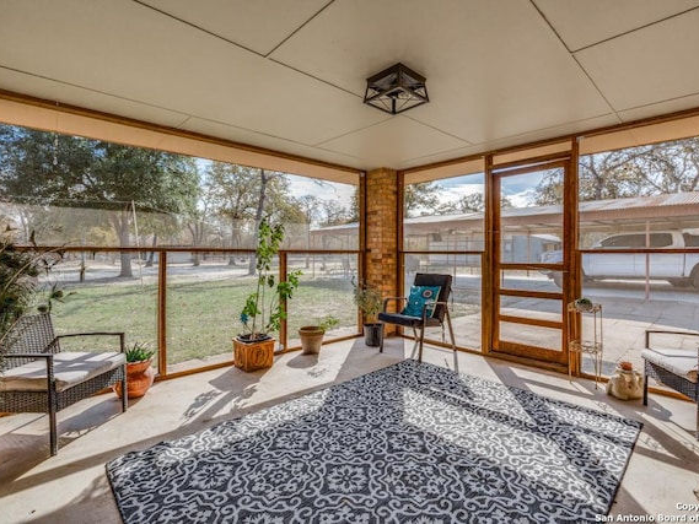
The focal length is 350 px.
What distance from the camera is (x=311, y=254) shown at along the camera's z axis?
465 centimetres

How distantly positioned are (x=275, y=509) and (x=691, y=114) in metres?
4.17

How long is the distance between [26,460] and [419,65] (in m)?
3.43

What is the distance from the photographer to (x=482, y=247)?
14.0ft

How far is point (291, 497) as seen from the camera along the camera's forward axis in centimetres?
180

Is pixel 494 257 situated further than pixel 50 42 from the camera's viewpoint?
Yes

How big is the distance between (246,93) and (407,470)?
2.80 meters

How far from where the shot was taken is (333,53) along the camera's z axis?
213 centimetres

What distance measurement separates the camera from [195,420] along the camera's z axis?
2.65 metres

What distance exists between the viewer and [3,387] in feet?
7.28

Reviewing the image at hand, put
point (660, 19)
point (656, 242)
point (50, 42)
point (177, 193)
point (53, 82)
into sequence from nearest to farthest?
point (660, 19)
point (50, 42)
point (53, 82)
point (656, 242)
point (177, 193)

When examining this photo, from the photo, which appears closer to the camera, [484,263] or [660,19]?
[660,19]

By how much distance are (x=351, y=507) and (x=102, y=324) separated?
106 inches

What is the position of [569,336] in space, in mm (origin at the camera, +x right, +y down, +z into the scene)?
(2269, 771, 3567)

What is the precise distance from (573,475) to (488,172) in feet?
10.5

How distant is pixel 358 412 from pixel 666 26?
302 cm

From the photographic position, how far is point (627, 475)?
6.31 ft

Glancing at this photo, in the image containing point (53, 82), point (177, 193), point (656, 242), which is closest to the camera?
point (53, 82)

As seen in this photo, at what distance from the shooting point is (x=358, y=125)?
3.36m

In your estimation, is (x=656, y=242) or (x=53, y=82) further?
(x=656, y=242)

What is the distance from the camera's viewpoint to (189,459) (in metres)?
2.13

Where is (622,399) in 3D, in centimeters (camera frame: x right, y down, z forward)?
(230, 116, 290)

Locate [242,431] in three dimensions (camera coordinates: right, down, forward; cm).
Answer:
(-73, 117, 246)
